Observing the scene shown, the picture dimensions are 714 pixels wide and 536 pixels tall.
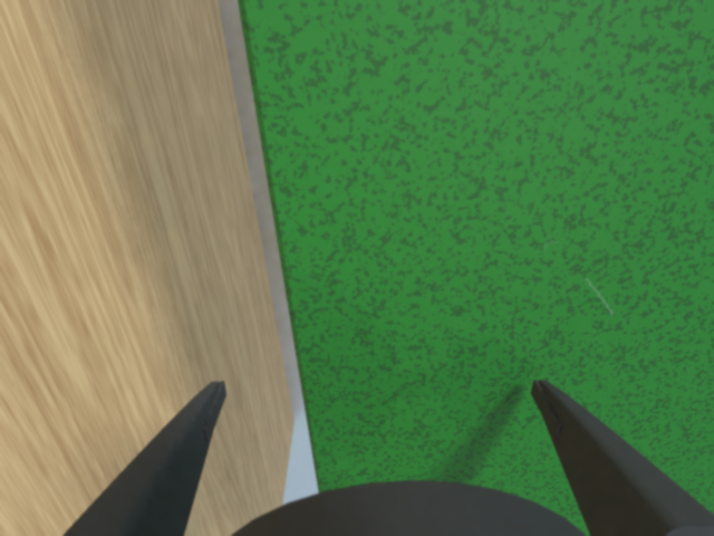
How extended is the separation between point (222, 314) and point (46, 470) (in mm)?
413

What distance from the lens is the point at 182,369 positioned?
544 millimetres

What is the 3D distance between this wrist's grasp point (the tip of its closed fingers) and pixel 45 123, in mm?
351

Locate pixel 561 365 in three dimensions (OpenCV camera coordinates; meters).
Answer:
(0.073, 0.035, 0.149)

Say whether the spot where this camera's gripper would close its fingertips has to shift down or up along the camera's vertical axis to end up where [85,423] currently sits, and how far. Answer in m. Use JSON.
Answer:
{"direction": "down", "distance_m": 0.090}

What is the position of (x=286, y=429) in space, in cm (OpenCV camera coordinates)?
(-20.0, 45.5, 117.7)

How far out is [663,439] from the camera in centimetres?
16.7

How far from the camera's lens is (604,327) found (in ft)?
0.466

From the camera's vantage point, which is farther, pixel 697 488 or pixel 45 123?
pixel 45 123

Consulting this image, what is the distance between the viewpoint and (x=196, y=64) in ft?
2.216

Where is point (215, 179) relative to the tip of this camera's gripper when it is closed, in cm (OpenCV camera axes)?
(-25.4, -19.6, 58.4)

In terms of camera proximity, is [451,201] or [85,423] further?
[85,423]

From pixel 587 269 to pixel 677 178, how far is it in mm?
35

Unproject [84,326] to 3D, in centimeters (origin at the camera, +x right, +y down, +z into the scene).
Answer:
(-23.5, 5.0, 36.0)

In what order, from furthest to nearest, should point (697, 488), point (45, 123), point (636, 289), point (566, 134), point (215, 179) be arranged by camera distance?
1. point (215, 179)
2. point (45, 123)
3. point (697, 488)
4. point (636, 289)
5. point (566, 134)

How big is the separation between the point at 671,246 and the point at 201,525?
646 mm

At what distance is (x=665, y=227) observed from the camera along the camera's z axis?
0.126 m

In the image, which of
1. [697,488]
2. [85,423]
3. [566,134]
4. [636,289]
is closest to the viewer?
[566,134]

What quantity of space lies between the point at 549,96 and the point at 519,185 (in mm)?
24

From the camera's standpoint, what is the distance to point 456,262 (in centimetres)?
13.0

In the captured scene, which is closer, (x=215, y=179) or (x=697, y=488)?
(x=697, y=488)

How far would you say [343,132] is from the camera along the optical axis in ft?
0.366

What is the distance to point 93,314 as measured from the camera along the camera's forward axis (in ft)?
1.222

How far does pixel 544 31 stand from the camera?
10.2 cm

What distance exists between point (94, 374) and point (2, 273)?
4.95 inches

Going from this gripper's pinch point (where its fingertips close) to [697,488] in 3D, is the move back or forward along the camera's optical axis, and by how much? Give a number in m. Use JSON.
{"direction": "forward", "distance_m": 0.036}

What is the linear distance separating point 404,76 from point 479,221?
0.046m
